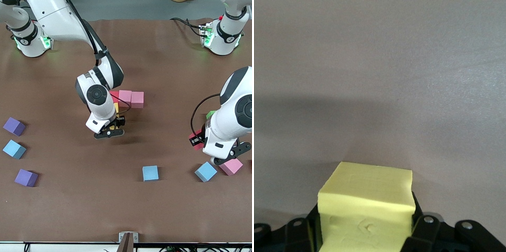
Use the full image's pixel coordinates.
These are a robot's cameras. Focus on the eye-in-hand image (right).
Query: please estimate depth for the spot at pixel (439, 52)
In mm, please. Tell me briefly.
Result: 161 mm or so.
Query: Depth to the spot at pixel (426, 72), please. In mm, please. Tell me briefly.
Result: That's 163 mm.
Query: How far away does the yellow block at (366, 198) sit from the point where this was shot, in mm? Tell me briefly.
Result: Roughly 121 mm from the viewpoint.
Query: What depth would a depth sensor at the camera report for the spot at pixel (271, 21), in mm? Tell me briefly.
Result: Depth: 169 mm.
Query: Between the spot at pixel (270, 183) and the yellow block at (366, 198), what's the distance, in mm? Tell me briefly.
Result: My estimate is 115 mm.
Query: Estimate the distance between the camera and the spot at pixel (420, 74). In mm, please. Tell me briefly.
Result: Around 164 mm.
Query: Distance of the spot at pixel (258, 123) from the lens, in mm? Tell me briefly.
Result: I'd estimate 181 mm.
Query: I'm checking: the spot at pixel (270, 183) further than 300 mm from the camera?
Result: No.
